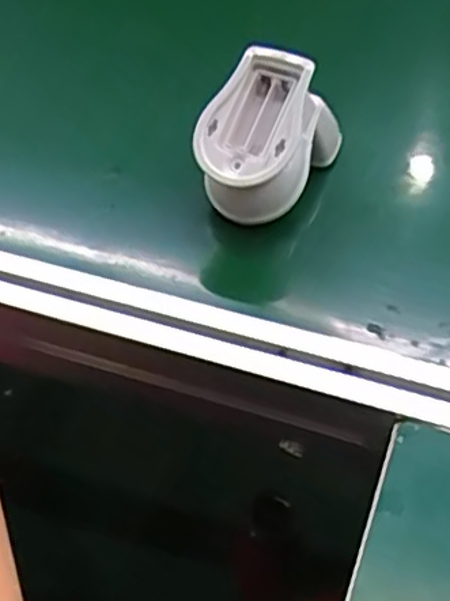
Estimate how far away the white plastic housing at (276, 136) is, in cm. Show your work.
Opposite edges: (260, 45), (260, 225)
True size ≈ 11.4 cm
Size in the image = 225 − 45 = 180 px
Focal length ≈ 760 px
Depth = focal length × true size ÷ size in the image = 760 × 11.4 ÷ 180 = 48.1 cm
